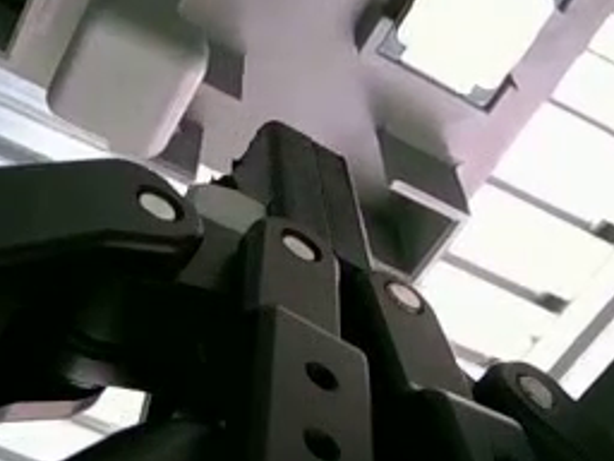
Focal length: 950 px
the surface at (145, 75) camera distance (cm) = 20.6
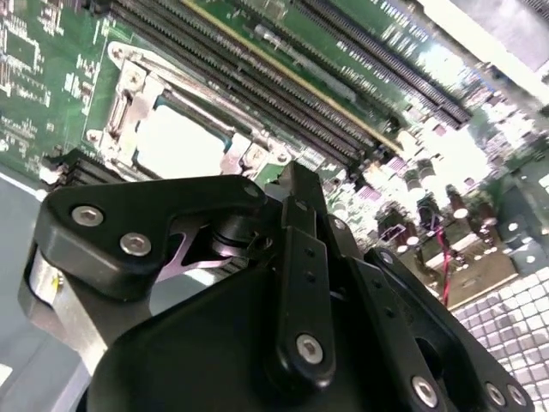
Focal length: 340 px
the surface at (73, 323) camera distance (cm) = 7.3
